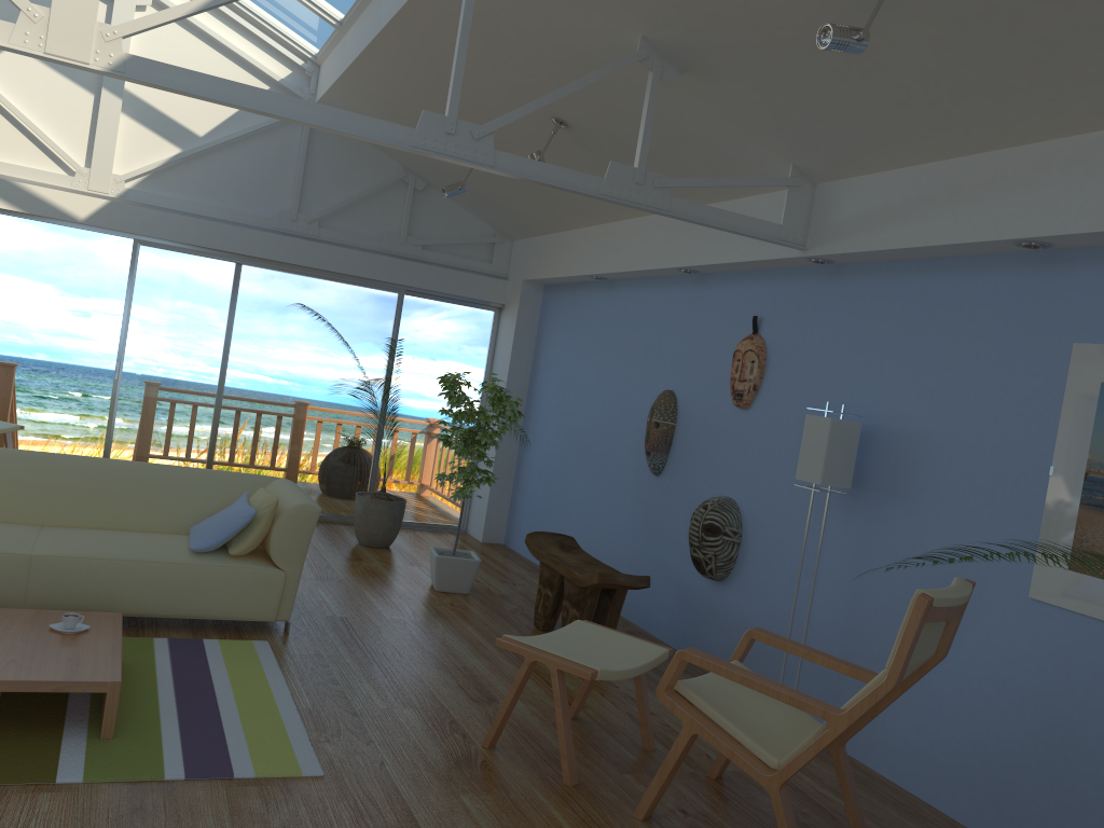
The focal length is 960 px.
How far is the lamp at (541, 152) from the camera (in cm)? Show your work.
Edges: (561, 119), (534, 161)
True span ≈ 27.9 cm
Apparent span = √((561 − 534)² + (161 − 119)²) = 50 px
Depth = focal length × true span / apparent span = 960 × 27.9 / 50 = 535.7 cm
